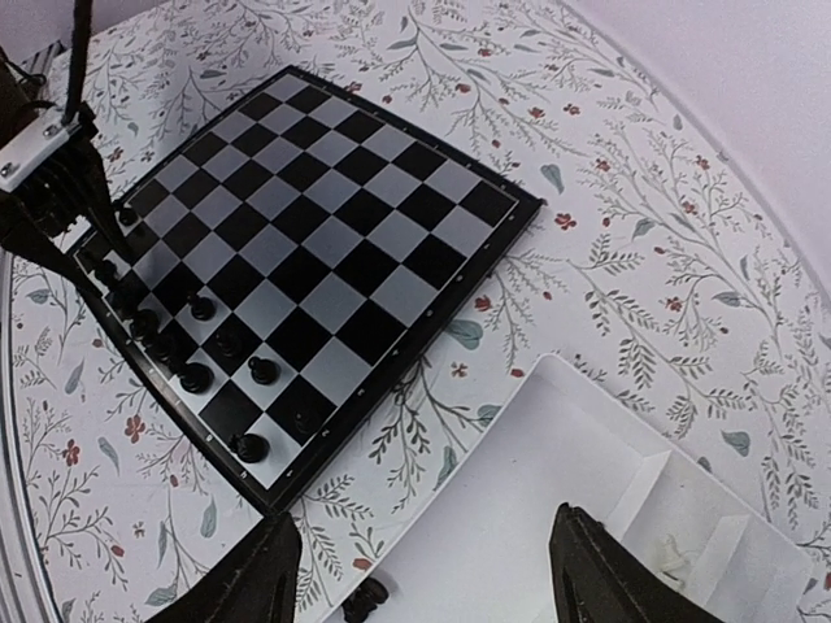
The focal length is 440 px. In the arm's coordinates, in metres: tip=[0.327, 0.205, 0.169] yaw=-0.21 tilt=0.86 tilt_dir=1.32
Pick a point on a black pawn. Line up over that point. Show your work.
Black pawn: pixel (249, 447)
Where the gripper would land: (412, 511)
Error right in the picture ≈ -0.092 m
Error up in the picture ≈ 0.035 m
Picture right, in the arm's axes = (cos(yaw), sin(yaw)) = (cos(-0.21), sin(-0.21)) = (0.978, -0.208)
Picture up, in the arm's axes = (-sin(yaw), cos(yaw)) = (0.208, 0.978)
Move = error right × picture right + error up × picture up = -0.092 × (0.978, -0.208) + 0.035 × (0.208, 0.978) = (-0.083, 0.053) m
New position = tip + move = (0.327, 0.205) + (-0.083, 0.053) = (0.244, 0.258) m
Distance to move = √((-0.083)² + 0.053²) = 0.098 m
Already lined up (within 0.02 m)? 0.098 ≥ 0.02, so no
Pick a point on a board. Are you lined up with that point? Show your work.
Board: pixel (335, 230)
Where the gripper would land: (412, 511)
Error right in the picture ≈ -0.050 m
Error up in the picture ≈ 0.182 m
Picture right, in the arm's axes = (cos(yaw), sin(yaw)) = (cos(-0.21), sin(-0.21)) = (0.978, -0.208)
Picture up, in the arm's axes = (-sin(yaw), cos(yaw)) = (0.208, 0.978)
Move = error right × picture right + error up × picture up = -0.050 × (0.978, -0.208) + 0.182 × (0.208, 0.978) = (-0.011, 0.188) m
New position = tip + move = (0.327, 0.205) + (-0.011, 0.188) = (0.316, 0.393) m
Distance to move = √((-0.011)² + 0.188²) = 0.188 m
Lined up (within 0.02 m)? 0.188 ≥ 0.02, so no
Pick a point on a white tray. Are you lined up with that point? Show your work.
White tray: pixel (564, 441)
Where the gripper would land: (412, 511)
Error right in the picture ≈ 0.096 m
Error up in the picture ≈ 0.038 m
Picture right, in the arm's axes = (cos(yaw), sin(yaw)) = (cos(-0.21), sin(-0.21)) = (0.978, -0.208)
Picture up, in the arm's axes = (-sin(yaw), cos(yaw)) = (0.208, 0.978)
Move = error right × picture right + error up × picture up = 0.096 × (0.978, -0.208) + 0.038 × (0.208, 0.978) = (0.102, 0.017) m
New position = tip + move = (0.327, 0.205) + (0.102, 0.017) = (0.429, 0.222) m
Distance to move = √(0.102² + 0.017²) = 0.103 m
Lined up (within 0.02 m)? 0.103 ≥ 0.02, so no
